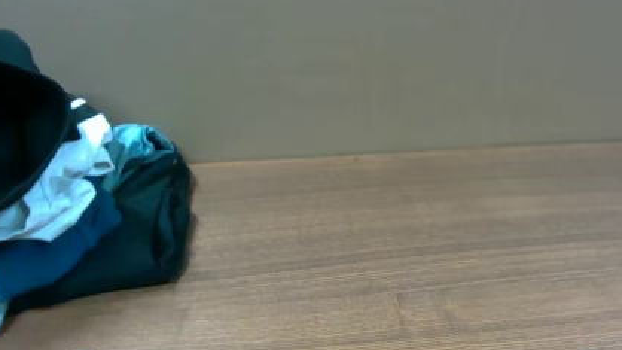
The distance between the lens and the surface at (145, 292) is 393 millimetres.
The vector from the surface at (369, 46) to the surface at (301, 79) has a length of 88 millimetres.
A string stretched from the surface at (145, 292) to the surface at (569, 48) would measure 542 millimetres.
